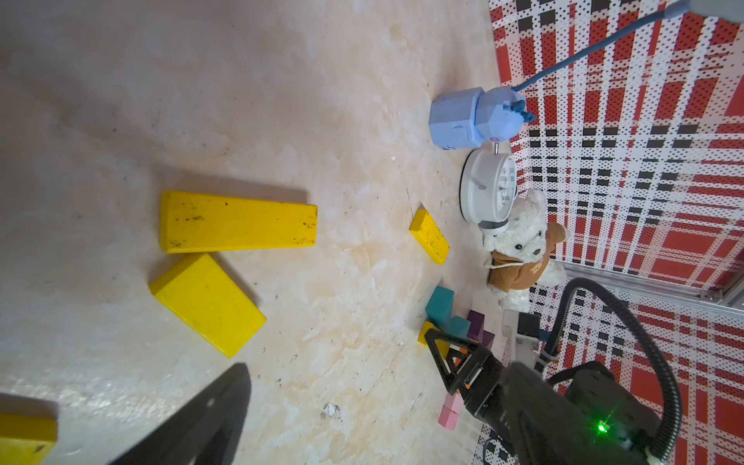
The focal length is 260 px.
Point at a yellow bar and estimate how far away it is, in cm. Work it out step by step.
Position in the image: (205, 223)
Opposite edges: (237, 249), (239, 198)
Apparent size = √((239 − 237)² + (249 − 198)²) = 51 px
Actual size ≈ 2.9 cm
Depth = focal length × actual size / apparent size = 260 × 2.9 / 51 = 14.8 cm
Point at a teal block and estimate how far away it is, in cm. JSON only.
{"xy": [440, 304], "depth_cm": 37.7}
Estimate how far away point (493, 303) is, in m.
0.646
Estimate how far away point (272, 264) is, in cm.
19.2
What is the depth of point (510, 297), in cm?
64.1
